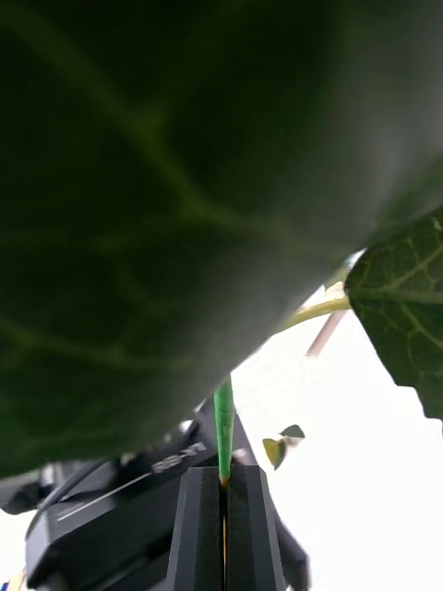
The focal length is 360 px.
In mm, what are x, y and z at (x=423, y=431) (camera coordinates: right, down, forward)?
(244, 160, 425)

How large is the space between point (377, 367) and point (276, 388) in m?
0.246

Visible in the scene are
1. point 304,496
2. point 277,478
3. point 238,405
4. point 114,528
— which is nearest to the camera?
point 114,528

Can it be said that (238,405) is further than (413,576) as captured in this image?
Yes

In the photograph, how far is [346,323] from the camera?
62.5cm

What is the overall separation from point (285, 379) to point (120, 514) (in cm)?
57.0

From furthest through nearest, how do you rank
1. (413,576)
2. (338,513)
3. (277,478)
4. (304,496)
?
(277,478), (304,496), (338,513), (413,576)

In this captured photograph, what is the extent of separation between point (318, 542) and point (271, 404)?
10.33 inches

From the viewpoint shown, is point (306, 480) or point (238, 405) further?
point (238, 405)

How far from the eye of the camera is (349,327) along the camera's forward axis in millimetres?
616

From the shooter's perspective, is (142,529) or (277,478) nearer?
(142,529)

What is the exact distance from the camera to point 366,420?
504 mm

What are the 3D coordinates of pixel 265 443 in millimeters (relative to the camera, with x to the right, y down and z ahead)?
(84, 254, 626)

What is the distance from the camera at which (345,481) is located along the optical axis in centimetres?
49.1

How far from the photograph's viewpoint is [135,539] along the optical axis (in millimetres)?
183

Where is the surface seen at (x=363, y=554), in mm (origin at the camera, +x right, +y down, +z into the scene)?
(174, 307, 426)

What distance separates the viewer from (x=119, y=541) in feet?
0.587

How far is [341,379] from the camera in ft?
1.905

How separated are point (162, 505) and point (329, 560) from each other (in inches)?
15.68

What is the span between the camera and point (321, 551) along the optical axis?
479 mm

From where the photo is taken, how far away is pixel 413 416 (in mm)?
445

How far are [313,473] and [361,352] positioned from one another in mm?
199

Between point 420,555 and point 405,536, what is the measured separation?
0.021 meters
